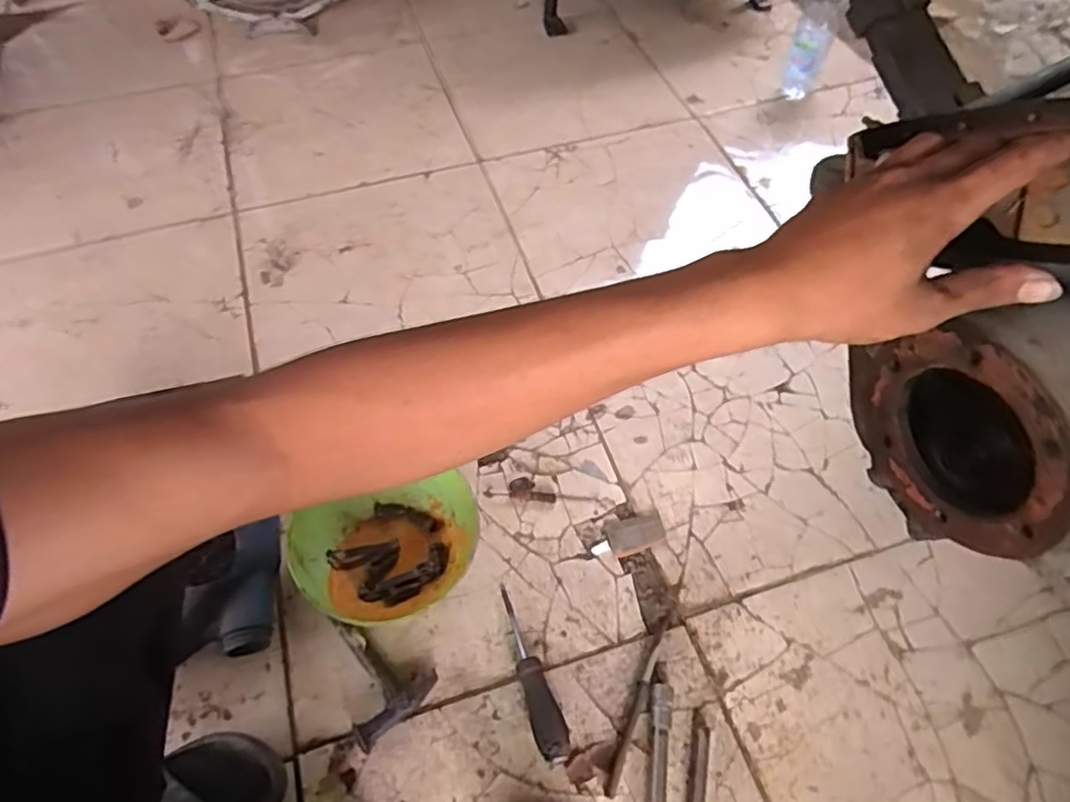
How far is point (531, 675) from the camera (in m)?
0.657
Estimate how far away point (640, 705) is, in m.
0.648
